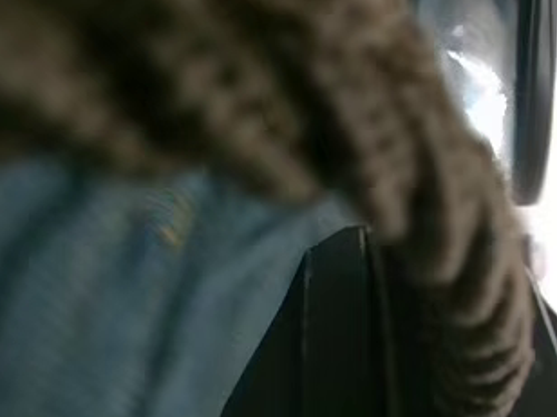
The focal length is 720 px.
closer to camera (the spot at (x=500, y=24) vs the spot at (x=358, y=268))	spot at (x=358, y=268)
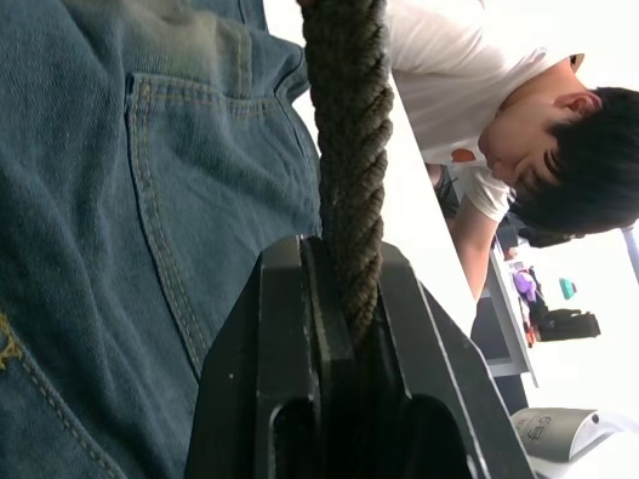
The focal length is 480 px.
closer to camera (the spot at (x=230, y=255) vs the spot at (x=337, y=66))	spot at (x=337, y=66)
